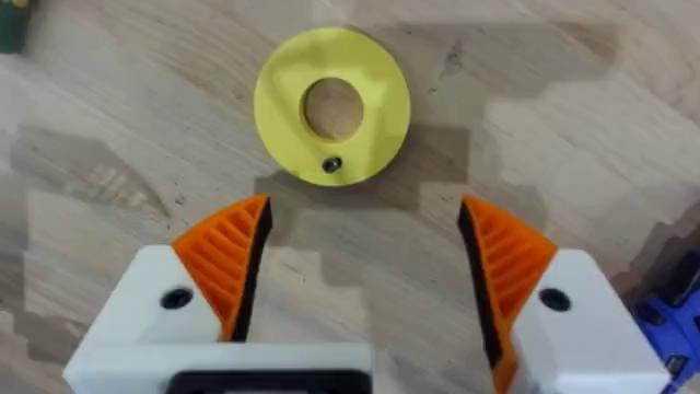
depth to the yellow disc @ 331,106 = 243 mm
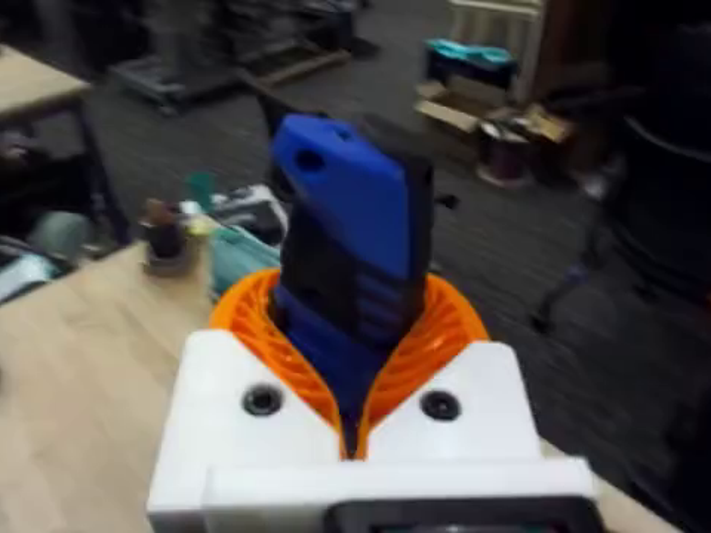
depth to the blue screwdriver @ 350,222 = 161 mm
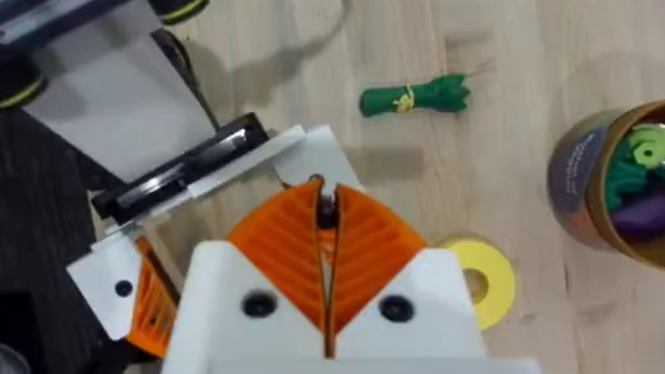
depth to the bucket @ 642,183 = 422 mm
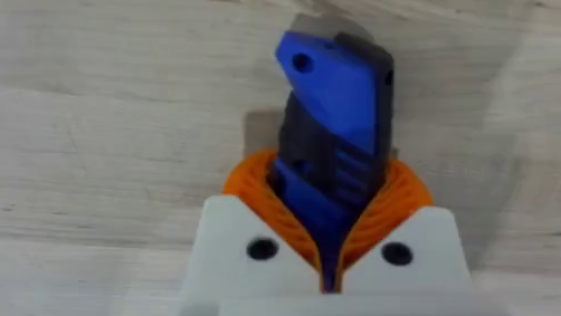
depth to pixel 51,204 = 227 mm
